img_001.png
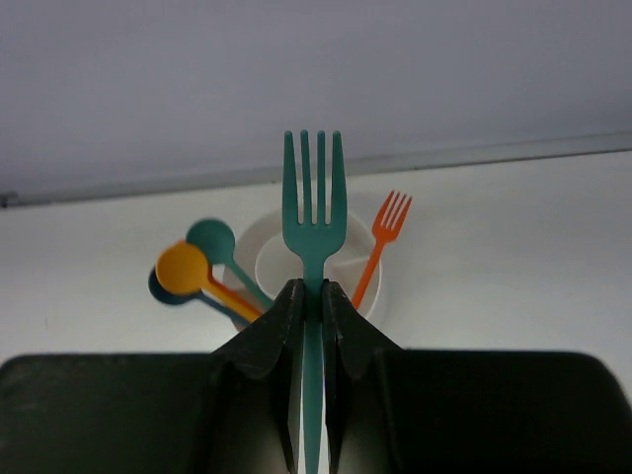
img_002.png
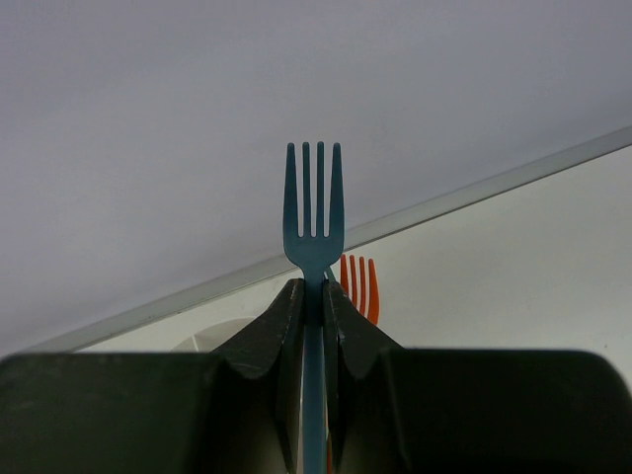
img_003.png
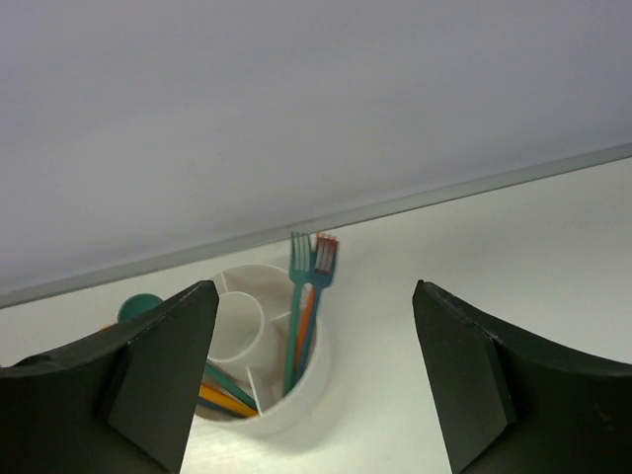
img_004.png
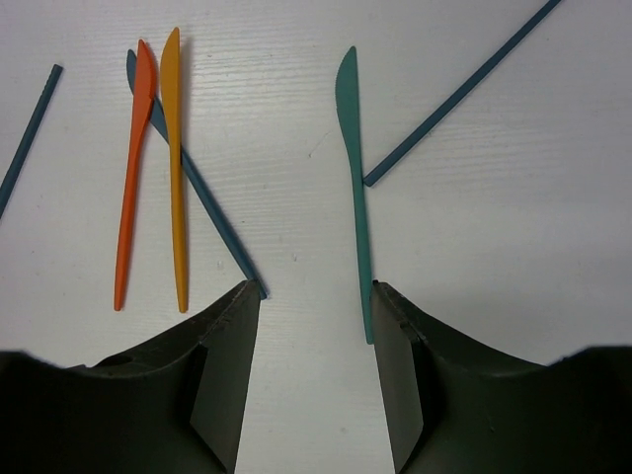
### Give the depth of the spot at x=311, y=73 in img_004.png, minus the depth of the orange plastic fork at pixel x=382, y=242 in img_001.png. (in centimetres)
-8.5 cm

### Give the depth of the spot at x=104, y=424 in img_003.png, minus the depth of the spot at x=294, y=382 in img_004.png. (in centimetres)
-20.5 cm

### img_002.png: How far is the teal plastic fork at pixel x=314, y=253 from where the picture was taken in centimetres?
14.7 cm

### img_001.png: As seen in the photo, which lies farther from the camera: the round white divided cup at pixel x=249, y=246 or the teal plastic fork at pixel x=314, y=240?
the round white divided cup

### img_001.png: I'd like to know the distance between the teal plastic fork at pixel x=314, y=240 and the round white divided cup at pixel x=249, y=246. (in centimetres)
25.1 cm

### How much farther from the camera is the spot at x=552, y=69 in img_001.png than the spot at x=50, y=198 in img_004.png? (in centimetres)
8.2 cm

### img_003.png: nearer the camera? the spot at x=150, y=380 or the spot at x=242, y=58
the spot at x=150, y=380

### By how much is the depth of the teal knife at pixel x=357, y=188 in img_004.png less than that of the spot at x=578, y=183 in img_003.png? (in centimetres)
22.5 cm

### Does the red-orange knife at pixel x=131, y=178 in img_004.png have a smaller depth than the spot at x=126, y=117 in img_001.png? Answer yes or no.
yes

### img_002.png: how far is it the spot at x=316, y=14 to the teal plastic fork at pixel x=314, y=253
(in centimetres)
17.5 cm

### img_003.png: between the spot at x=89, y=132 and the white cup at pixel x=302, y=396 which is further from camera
the spot at x=89, y=132

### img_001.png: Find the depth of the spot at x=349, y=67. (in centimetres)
38.0 cm

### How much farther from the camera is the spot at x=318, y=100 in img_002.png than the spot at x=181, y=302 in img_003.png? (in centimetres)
17.3 cm

